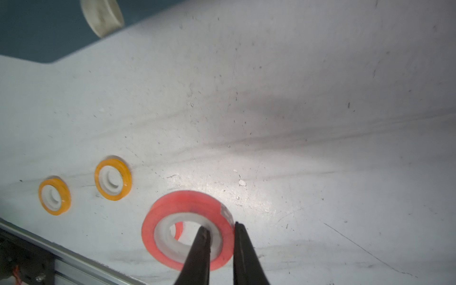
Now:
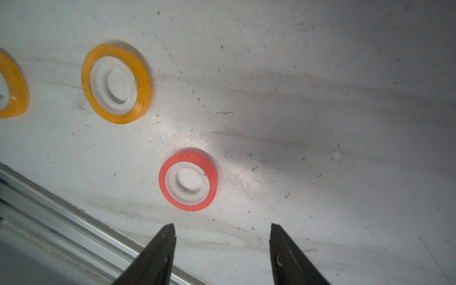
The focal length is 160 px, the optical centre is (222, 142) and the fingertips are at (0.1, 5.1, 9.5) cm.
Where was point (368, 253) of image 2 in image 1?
[299, 247]
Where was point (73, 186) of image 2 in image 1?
[99, 249]
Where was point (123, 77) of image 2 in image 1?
[115, 173]
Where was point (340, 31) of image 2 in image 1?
[211, 118]
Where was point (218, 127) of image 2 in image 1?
[171, 185]
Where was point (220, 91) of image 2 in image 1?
[165, 165]
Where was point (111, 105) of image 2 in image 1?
[111, 190]
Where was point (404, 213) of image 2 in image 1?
[304, 209]
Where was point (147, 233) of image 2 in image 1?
[150, 273]
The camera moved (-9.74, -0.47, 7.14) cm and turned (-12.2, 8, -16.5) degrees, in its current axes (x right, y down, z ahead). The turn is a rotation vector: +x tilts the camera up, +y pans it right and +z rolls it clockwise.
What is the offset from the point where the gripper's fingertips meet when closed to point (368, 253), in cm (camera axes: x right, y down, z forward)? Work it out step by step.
In image 1: (299, 247)
Lens distortion: small
Corrected for the turn = (299, 247) rotated by (12.2, -8, 16.5) degrees = (243, 212)
Parallax in x = 243 - 368 = -125 px
Pixels from centre = 243 - 222 = 21 px
Depth = (focal length * move right - pixels from centre * move ahead) / parallax = (160 * (-9.74) - 21 * 7.14) / (-125) = (-1558.4 - 149.94) / (-125) = -1708.34 / (-125) = 13.7 cm
Right of the camera ~ 12.6 cm
Down from the camera ~ 8.8 cm
Offset = (right, down, depth) - fingertips = (12.6, 8.8, 13.7) - (0.1, 5.1, 9.5) = (12.5, 3.7, 4.2) cm
Between the fingers? no
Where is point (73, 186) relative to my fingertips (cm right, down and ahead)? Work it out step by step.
In image 1: (99, 249)
Lens distortion: small
Corrected for the turn = (99, 249) rotated by (12.2, -8, 16.5) degrees = (51, 174)
Parallax in x = 51 - 73 = -22 px
Pixels from centre = 51 - 222 = -171 px
Depth = (focal length * move right - pixels from centre * move ahead) / parallax = (160 * (-9.74) - (-171) * 7.14) / (-22) = (-1558.4 - (-1220.94)) / (-22) = -337.46 / (-22) = 15.3 cm
Right of the camera ~ -14.3 cm
Down from the camera ~ 3.9 cm
Offset = (right, down, depth) - fingertips = (-14.3, 3.9, 15.3) - (0.1, 5.1, 9.5) = (-14.4, -1.2, 5.8) cm
Between the fingers? no
